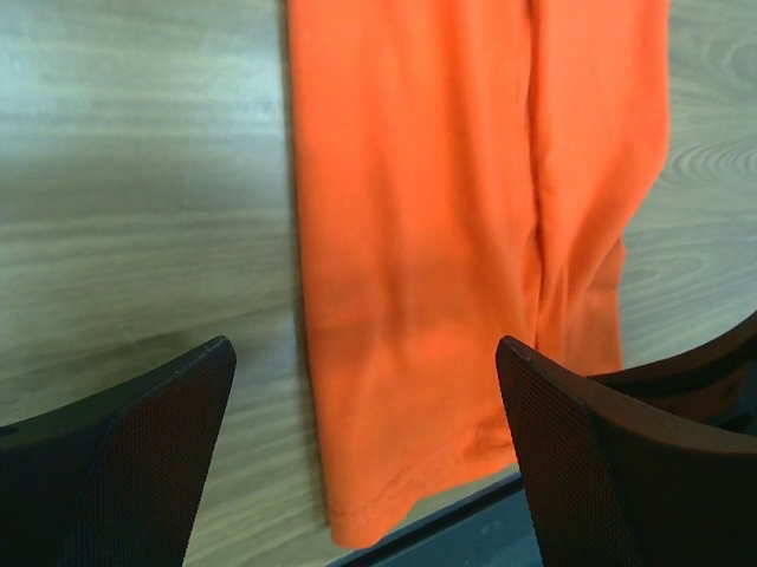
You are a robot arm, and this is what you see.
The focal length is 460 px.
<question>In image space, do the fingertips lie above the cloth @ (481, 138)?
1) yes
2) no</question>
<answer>2) no</answer>
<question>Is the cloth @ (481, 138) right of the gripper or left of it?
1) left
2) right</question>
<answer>2) right</answer>
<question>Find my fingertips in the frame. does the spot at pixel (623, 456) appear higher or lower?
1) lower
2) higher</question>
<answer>1) lower</answer>
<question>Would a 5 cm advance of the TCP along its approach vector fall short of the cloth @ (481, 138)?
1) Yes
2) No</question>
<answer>1) Yes</answer>
